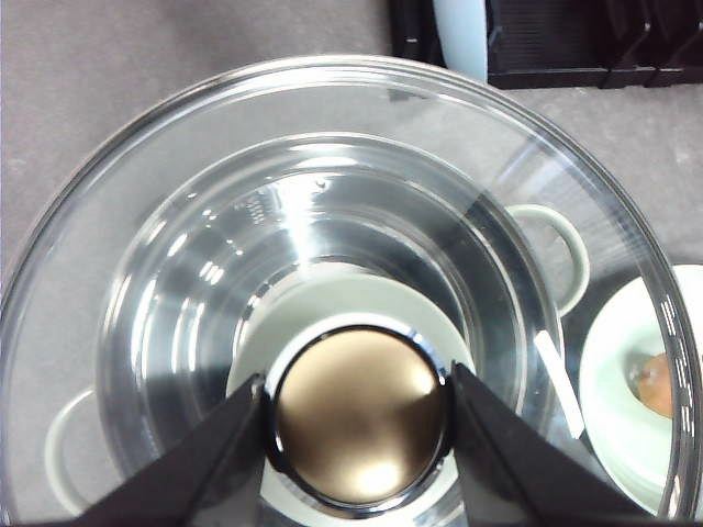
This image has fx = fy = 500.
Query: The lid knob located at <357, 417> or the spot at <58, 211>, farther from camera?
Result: That would be the spot at <58, 211>.
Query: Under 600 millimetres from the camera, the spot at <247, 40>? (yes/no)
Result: yes
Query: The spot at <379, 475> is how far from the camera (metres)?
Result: Somewhere near 0.114 metres.
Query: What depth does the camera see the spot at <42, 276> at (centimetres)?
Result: It's roughly 17.5 centimetres from the lens.
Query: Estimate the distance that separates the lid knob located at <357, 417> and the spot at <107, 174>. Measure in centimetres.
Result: I'd say 12.9 centimetres.
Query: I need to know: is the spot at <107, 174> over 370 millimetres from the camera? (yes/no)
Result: no
